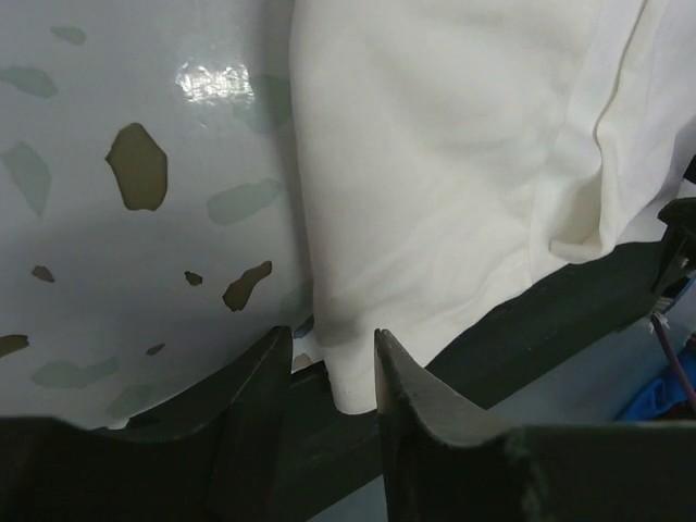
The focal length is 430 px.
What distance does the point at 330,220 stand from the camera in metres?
0.133

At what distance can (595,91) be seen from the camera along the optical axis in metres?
0.179

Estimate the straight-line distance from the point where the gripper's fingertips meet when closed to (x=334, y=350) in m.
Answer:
0.015

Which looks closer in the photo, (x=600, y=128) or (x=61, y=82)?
(x=61, y=82)

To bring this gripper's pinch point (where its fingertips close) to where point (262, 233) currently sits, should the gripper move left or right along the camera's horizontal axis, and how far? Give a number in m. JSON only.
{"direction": "left", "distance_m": 0.018}

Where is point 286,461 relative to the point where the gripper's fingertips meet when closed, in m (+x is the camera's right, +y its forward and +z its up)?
(-0.022, 0.038, -0.063)

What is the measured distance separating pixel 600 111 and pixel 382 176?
122 mm

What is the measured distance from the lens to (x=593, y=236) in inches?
8.44

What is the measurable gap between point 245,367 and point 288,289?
4.2 cm

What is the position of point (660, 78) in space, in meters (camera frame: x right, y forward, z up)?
(0.149, 0.205, 0.091)

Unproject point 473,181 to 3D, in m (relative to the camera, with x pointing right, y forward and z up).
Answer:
(0.046, 0.163, 0.032)

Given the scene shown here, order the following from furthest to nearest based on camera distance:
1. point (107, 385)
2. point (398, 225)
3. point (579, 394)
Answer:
point (579, 394) → point (398, 225) → point (107, 385)

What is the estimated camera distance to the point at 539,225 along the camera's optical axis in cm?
21.3

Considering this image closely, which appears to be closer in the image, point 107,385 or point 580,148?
point 107,385

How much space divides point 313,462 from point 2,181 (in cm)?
16.7

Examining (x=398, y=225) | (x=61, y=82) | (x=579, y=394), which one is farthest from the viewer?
(x=579, y=394)

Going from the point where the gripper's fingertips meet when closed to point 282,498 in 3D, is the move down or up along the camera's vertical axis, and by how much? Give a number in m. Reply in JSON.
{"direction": "down", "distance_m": 0.086}

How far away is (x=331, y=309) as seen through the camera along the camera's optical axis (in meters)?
0.148

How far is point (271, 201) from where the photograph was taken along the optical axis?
11.8cm

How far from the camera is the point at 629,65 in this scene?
18.2cm

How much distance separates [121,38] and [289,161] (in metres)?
0.047

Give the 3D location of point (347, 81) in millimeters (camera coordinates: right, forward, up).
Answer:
(-2, 111, 48)

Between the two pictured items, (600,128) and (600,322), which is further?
(600,322)

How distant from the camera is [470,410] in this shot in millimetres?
76

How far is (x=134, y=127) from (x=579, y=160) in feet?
0.629

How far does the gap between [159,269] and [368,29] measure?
0.082m

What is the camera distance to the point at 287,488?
0.198 m
